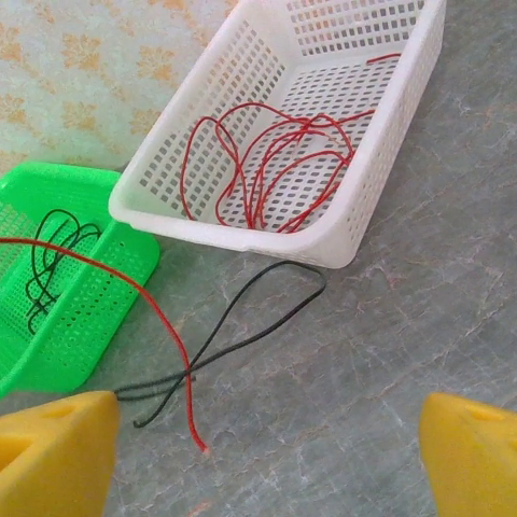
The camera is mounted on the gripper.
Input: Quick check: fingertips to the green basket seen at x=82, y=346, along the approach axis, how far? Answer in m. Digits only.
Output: 0.277
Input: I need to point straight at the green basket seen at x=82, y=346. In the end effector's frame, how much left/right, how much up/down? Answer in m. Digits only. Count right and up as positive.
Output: (-0.192, -0.200)
